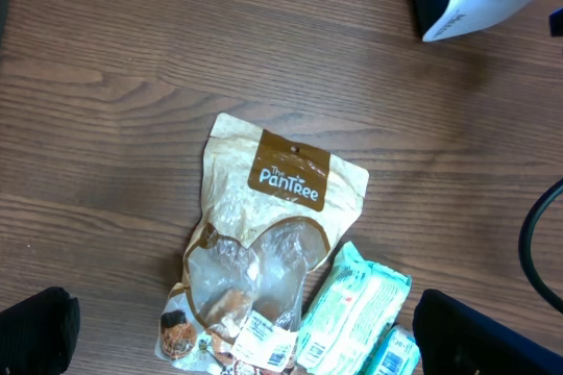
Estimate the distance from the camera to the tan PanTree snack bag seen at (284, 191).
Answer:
286 mm
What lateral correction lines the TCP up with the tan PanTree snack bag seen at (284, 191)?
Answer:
right: 40 mm
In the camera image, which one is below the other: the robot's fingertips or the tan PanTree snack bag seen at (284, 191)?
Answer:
the robot's fingertips
